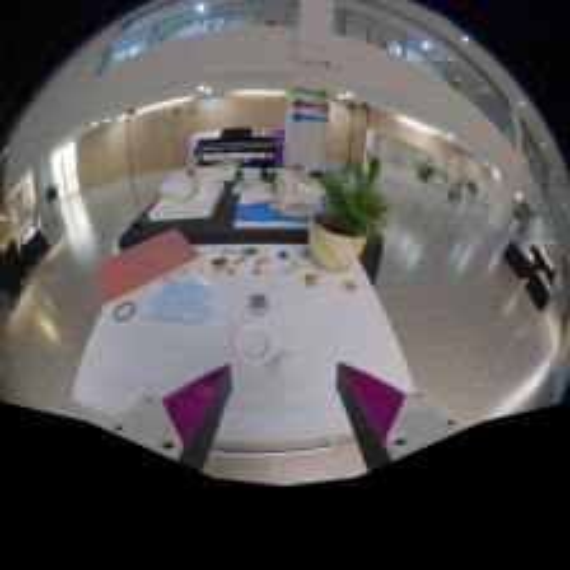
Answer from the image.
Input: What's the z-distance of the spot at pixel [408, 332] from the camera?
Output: Roughly 1.51 m.
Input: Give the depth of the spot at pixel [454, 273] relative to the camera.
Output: Roughly 2.18 m.
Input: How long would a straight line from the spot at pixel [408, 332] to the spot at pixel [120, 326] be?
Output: Roughly 1.77 m.
